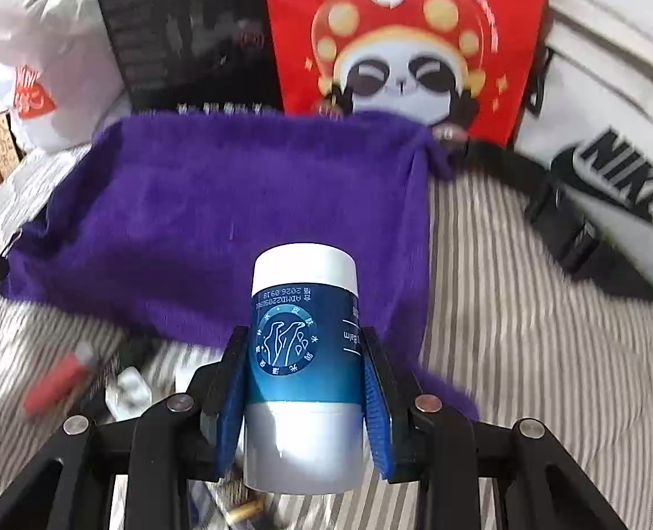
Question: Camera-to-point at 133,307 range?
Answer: around 7.2 inches

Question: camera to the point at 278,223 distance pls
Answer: around 10.2 inches

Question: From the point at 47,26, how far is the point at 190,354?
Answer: around 15.1 inches

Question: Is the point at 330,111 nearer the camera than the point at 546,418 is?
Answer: no

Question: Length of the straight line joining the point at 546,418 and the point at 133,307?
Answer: around 10.1 inches

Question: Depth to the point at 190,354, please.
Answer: around 8.0 inches

